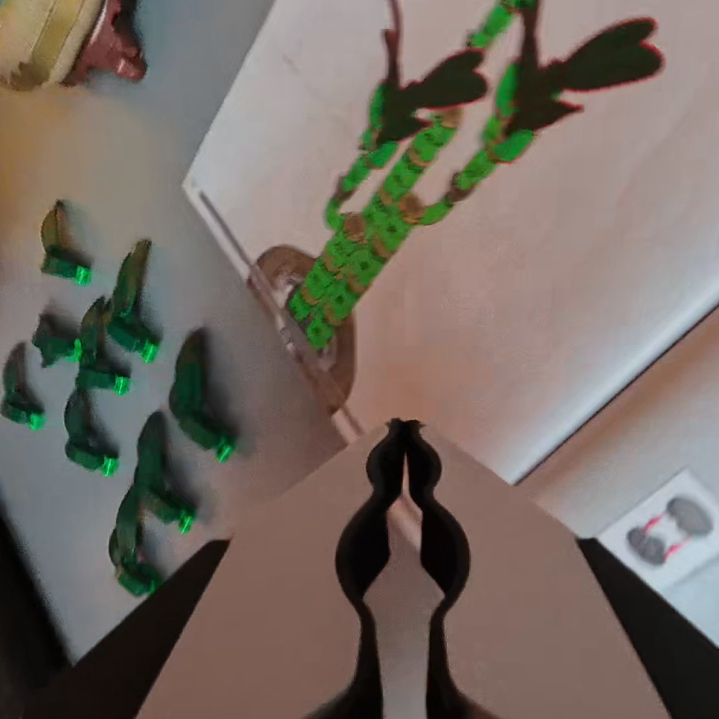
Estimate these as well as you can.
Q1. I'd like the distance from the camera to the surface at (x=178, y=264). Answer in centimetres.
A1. Approximately 28.7 cm

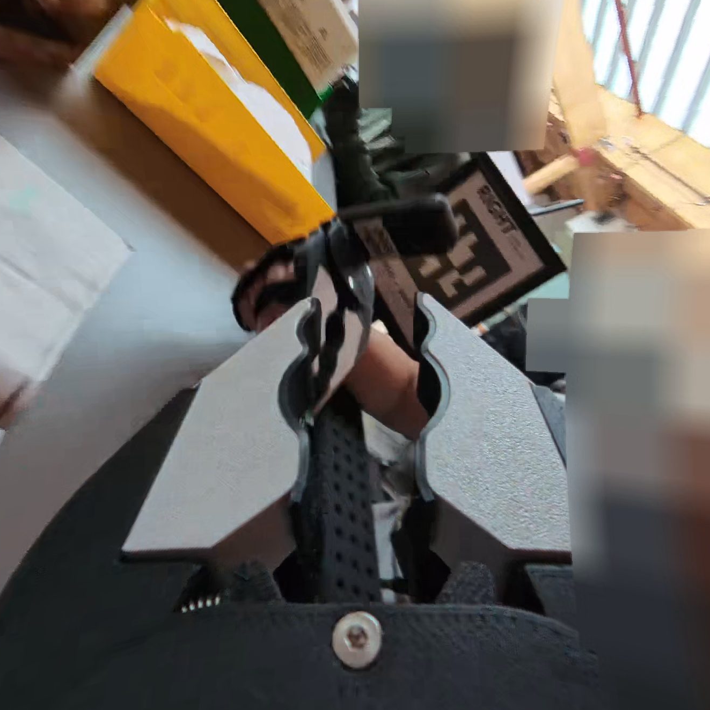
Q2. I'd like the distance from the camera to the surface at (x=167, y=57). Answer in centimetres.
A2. Approximately 41.3 cm

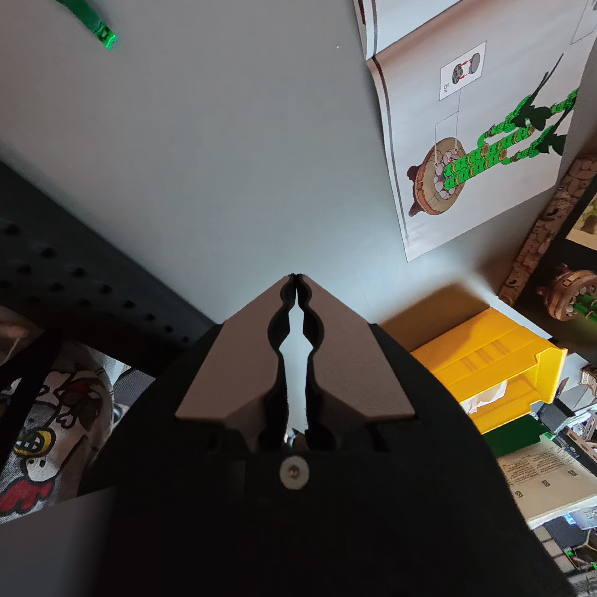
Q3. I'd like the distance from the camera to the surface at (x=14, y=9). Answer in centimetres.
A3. Approximately 12.7 cm

